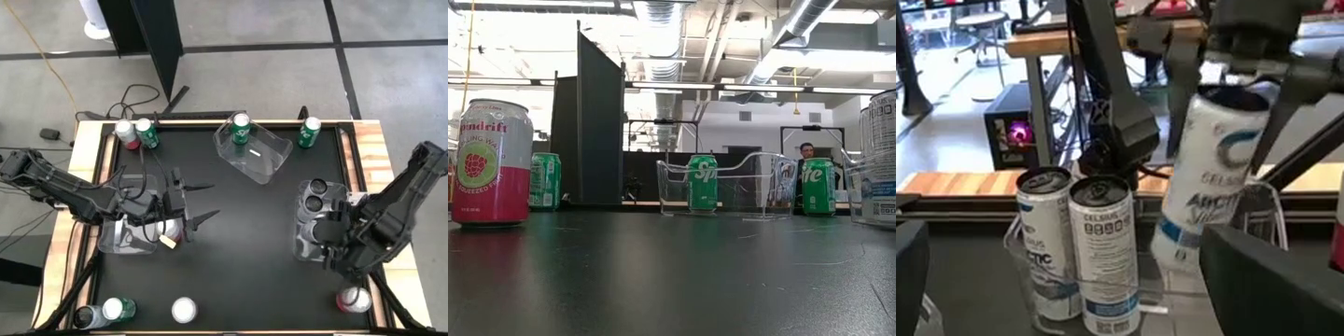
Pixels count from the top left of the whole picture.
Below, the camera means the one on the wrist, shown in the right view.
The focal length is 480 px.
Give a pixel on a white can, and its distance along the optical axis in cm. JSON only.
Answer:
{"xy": [1207, 174], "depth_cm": 38.3}

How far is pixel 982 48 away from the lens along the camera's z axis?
4.66 m

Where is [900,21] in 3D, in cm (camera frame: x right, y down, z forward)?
(-173.7, -116.7, 352.5)

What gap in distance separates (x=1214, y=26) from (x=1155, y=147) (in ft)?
0.82

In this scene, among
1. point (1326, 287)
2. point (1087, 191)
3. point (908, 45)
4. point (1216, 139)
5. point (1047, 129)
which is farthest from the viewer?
point (908, 45)

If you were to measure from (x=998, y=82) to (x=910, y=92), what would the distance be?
876 mm

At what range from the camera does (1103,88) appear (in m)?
0.59

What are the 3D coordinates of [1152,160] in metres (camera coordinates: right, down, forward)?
(0.038, -0.010, 0.634)

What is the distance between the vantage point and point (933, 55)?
466.5 centimetres

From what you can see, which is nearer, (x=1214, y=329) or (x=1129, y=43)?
(x=1129, y=43)

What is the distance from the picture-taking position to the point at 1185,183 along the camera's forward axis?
0.39 m

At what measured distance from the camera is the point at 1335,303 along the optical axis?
7.5 centimetres

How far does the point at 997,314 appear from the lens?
52.4 cm

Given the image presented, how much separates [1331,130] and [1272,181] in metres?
0.08

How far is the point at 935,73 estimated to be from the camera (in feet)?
15.13

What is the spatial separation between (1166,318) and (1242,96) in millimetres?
217

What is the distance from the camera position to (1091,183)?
45.1 centimetres

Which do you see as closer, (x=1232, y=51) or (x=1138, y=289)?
(x=1232, y=51)
